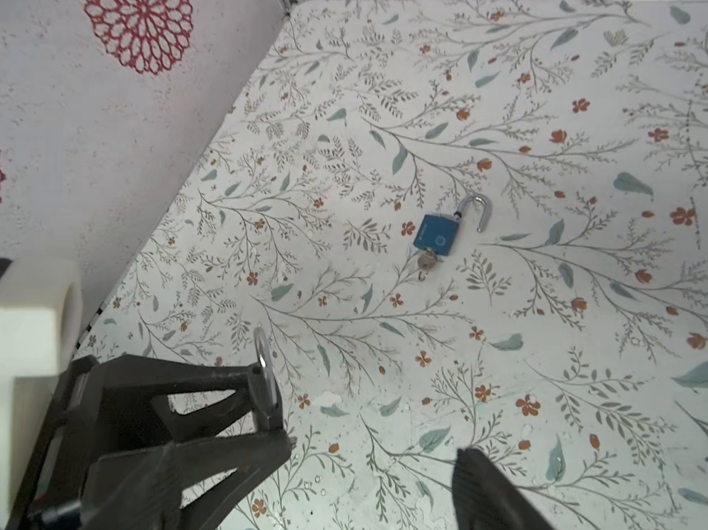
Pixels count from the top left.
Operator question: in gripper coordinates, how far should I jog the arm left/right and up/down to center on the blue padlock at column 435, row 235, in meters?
Right 0.127 m, then down 0.084 m

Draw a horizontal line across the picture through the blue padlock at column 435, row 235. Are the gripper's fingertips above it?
No

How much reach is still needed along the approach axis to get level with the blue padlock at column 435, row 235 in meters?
0.307 m

